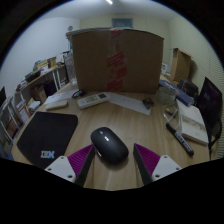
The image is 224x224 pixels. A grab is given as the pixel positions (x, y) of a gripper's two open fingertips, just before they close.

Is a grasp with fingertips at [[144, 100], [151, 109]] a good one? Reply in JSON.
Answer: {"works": true}

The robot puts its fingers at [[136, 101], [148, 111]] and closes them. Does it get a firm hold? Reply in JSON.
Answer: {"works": false, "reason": "slips"}

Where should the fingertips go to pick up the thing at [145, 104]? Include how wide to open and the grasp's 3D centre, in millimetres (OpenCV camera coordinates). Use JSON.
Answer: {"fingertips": [[141, 100], [151, 109]], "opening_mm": 66, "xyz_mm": [134, -27, 327]}

